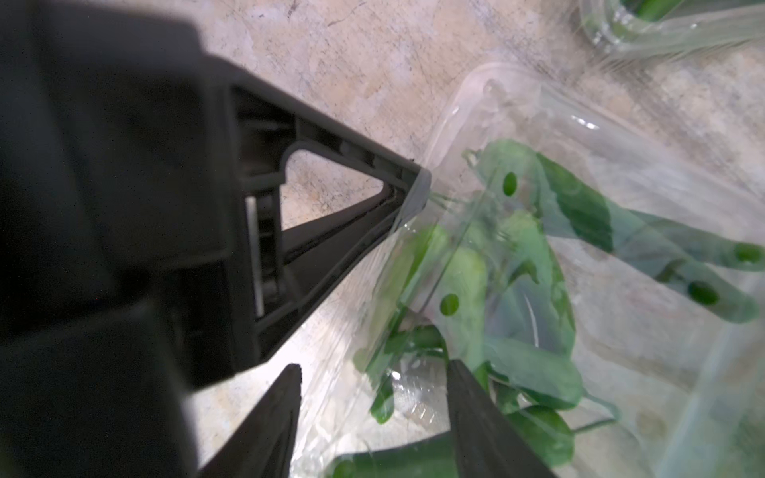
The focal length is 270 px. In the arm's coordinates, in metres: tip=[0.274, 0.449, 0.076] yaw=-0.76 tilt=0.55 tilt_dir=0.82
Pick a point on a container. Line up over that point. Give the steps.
Container: at (575, 266)
Spot straight below the gripper: (375, 330)
Error right in the image ≈ 0.119 m
Error up in the image ≈ 0.036 m
Image right, in the arm's axes = (cos(yaw), sin(yaw)) = (cos(-0.76), sin(-0.76)) = (0.725, -0.689)
Image up, in the arm's axes = (-sin(yaw), cos(yaw)) = (0.689, 0.725)
Move = error right * image right + error up * image up = 0.119 * (0.725, -0.689) + 0.036 * (0.689, 0.725) = (0.111, -0.056) m
New position = tip + move = (0.274, 0.449) + (0.111, -0.056) = (0.385, 0.393) m
Distance to move = sqrt(0.111^2 + (-0.056)^2) = 0.124 m
Lined up already (within 0.02 m)? 0.124 >= 0.02, so no
